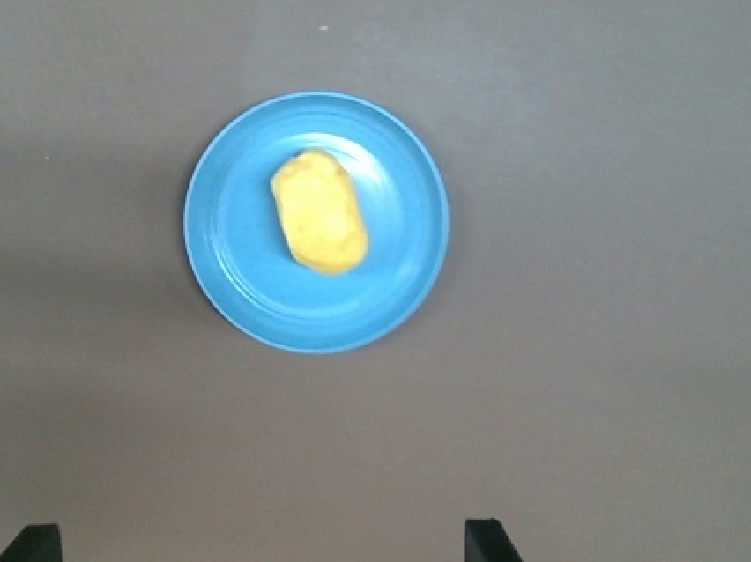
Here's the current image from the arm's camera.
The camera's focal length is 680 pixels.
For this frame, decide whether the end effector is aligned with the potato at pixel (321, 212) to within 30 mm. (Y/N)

N.

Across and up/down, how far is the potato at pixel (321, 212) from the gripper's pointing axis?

23 mm right, 73 mm up.

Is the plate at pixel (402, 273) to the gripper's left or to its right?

Right.

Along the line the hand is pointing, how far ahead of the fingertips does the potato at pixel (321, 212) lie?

327 mm.

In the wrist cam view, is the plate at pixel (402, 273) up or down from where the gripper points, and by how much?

26 mm up.

